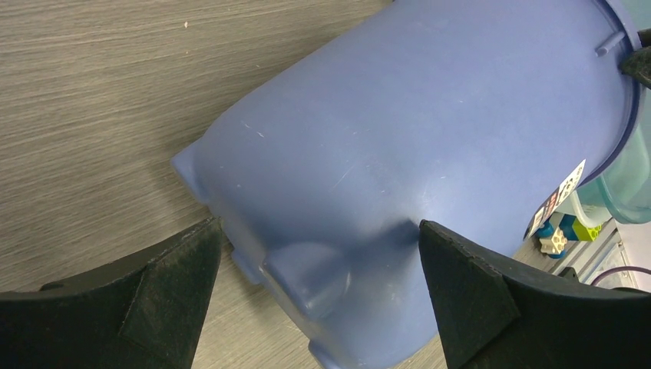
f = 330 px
Quick check: fingertips to the container at pixel (426, 122), along the approach axis, how far?
(a) 48 mm
(b) 23 mm
Answer: a
how much do we shift the wrist sideways to center the fingers on the container at pixel (426, 122)
(a) right: 53 mm
(b) left: 53 mm
Answer: a
